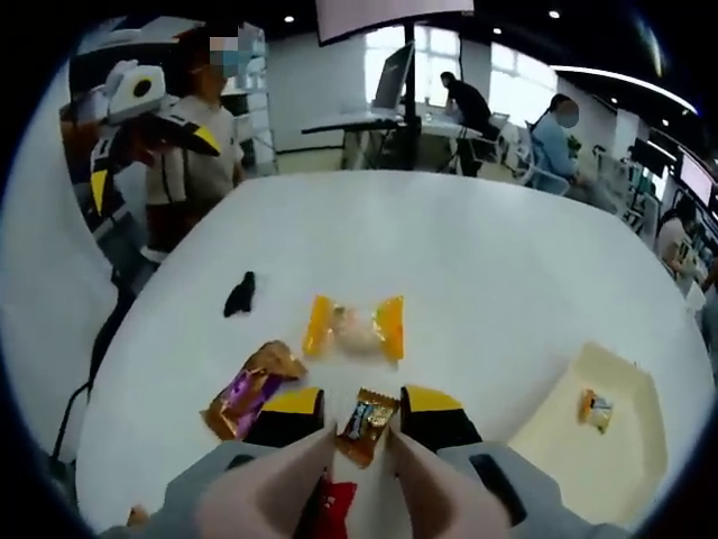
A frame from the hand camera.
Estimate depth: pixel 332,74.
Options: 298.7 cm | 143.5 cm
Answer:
298.7 cm
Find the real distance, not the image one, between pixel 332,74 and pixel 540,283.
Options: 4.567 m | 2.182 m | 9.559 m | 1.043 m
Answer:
4.567 m
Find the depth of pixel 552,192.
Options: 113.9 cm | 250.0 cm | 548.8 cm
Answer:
113.9 cm
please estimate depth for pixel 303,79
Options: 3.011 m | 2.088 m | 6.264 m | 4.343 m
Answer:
3.011 m
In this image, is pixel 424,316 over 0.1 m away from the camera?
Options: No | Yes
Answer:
Yes
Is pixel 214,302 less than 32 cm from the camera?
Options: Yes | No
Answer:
Yes
